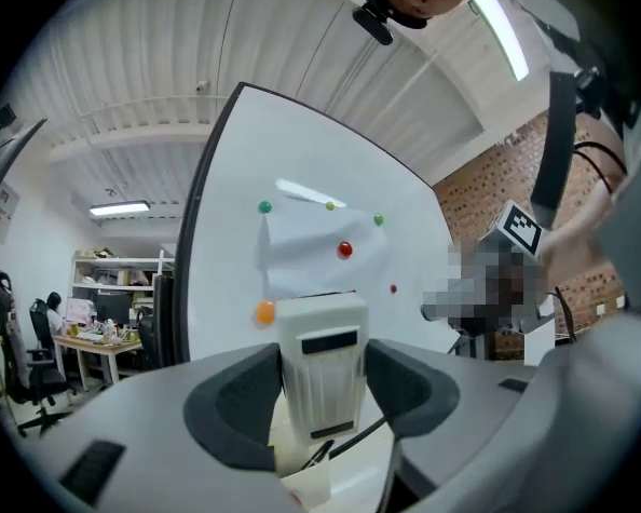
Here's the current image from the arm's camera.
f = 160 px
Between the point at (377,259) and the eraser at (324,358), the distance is 13 inches.
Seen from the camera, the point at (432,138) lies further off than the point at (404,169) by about 38 inches.
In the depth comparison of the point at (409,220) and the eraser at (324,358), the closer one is the eraser at (324,358).
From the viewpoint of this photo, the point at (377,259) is 15 inches away.
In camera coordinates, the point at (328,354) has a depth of 4 inches.
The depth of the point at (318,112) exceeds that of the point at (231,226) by 10 inches.
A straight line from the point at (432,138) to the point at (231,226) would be 109 inches long.
